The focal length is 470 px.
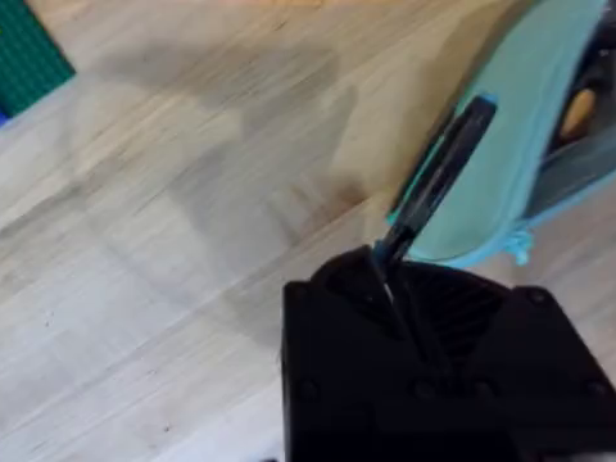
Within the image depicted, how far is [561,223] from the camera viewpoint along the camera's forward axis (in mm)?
416

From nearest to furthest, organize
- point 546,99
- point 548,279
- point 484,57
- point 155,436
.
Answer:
point 546,99 → point 484,57 → point 155,436 → point 548,279

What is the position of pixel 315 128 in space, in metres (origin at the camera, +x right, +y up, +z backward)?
(0.005, 0.079, -0.365)

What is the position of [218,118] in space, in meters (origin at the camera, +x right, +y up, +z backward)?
(-0.068, 0.085, -0.352)

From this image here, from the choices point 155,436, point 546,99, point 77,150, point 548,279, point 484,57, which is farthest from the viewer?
point 548,279

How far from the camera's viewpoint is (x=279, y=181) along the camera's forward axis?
0.37 metres

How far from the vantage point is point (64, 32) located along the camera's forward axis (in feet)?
1.06

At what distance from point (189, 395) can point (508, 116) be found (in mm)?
324

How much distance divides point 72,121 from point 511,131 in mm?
303

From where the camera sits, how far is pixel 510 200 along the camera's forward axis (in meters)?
0.30

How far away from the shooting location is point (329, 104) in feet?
1.19

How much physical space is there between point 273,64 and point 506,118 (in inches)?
6.53

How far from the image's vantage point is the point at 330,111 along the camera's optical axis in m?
0.36

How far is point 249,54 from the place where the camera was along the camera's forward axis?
34.6cm

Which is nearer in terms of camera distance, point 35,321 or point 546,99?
point 546,99

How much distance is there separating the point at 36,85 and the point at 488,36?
33.9 centimetres

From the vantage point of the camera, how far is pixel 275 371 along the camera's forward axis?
1.313 ft

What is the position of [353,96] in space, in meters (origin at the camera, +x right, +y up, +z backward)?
(0.035, 0.103, -0.365)

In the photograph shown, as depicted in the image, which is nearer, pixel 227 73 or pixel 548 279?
pixel 227 73

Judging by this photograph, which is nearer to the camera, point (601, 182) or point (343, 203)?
point (601, 182)

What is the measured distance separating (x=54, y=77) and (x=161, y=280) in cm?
16.9

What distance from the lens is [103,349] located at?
0.37 m

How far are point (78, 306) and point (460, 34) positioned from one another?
0.37 metres
